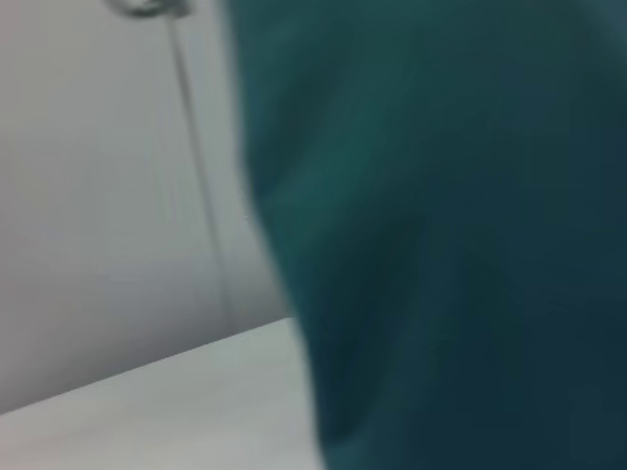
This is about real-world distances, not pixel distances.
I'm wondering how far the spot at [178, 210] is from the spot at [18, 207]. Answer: Around 126 mm.
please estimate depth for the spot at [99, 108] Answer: Around 727 mm.
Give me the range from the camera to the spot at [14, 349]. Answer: Around 726 mm.
